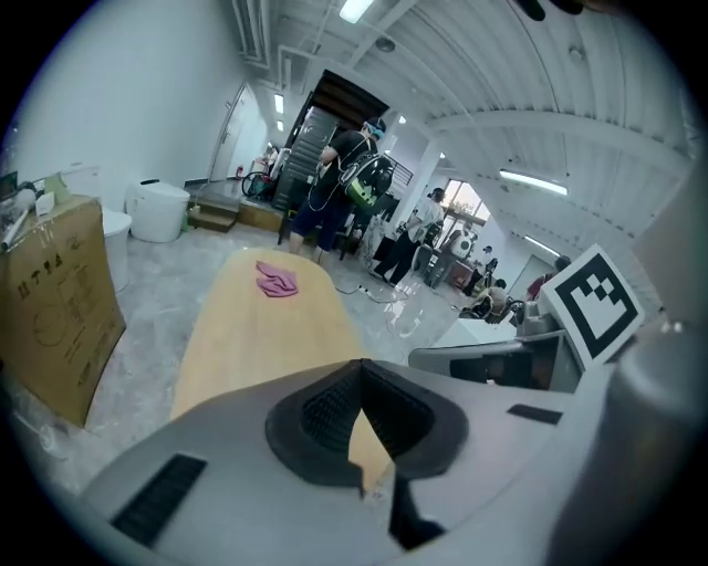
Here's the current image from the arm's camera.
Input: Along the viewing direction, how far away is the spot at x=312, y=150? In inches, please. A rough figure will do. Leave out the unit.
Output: 82
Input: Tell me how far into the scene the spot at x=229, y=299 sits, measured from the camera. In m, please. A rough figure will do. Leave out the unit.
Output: 0.44
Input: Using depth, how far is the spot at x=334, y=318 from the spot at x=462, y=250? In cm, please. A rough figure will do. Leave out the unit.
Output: 326
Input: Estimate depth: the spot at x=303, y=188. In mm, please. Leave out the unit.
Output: 1837
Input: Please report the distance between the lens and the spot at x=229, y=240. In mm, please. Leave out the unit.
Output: 1558
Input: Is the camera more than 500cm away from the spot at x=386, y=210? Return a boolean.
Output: false
